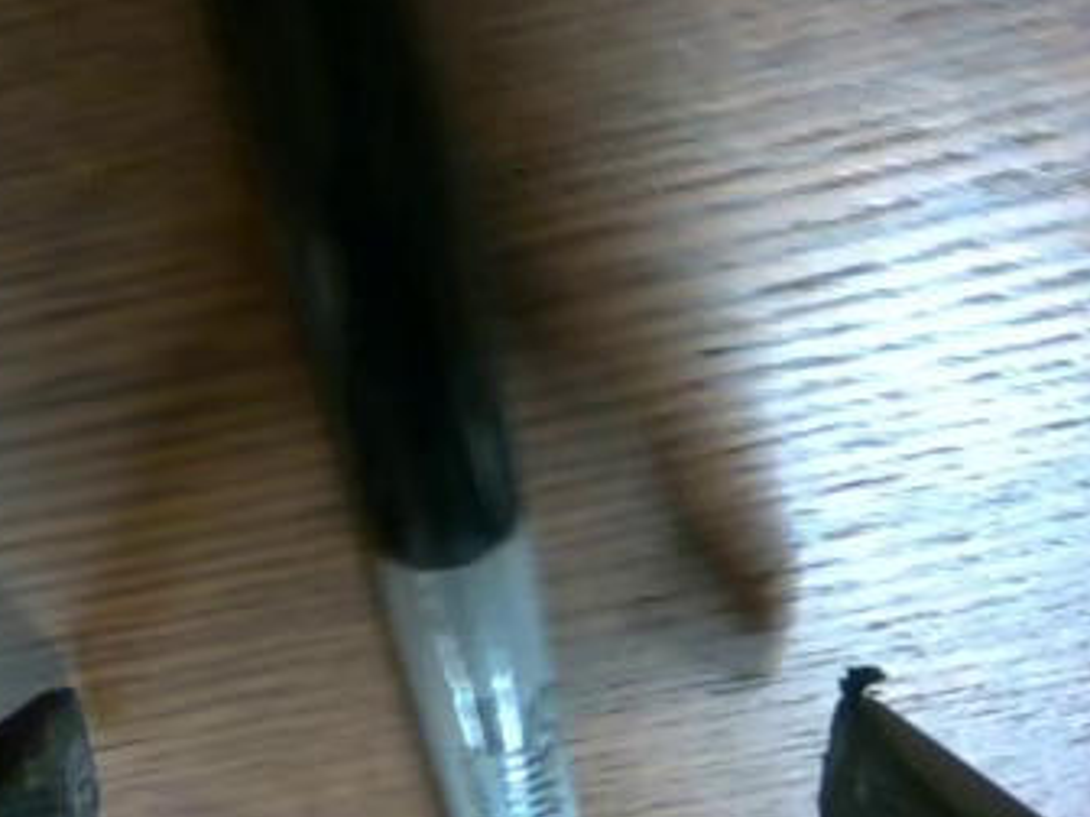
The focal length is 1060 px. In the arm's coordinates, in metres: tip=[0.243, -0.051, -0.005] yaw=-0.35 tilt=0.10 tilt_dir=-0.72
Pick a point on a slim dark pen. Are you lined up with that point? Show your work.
Slim dark pen: at (309, 1)
Going straight down, the gripper lands at: (455, 712)
Gap right in the picture ≈ -0.009 m
Gap up in the picture ≈ 0.064 m
Picture right, in the arm's axes = (cos(yaw), sin(yaw)) = (cos(-0.35), sin(-0.35)) = (0.939, -0.343)
Picture up, in the arm's axes = (-sin(yaw), cos(yaw)) = (0.343, 0.939)
Move = gap right × picture right + gap up × picture up = -0.009 × (0.939, -0.343) + 0.064 × (0.343, 0.939) = (0.014, 0.063) m
Target = tip + move = (0.243, -0.051) + (0.014, 0.063) = (0.257, 0.012) m
Distance to move = √(0.014² + 0.063²) = 0.065 m
Lined up (within 0.02 m)? 0.065 ≥ 0.02, so no
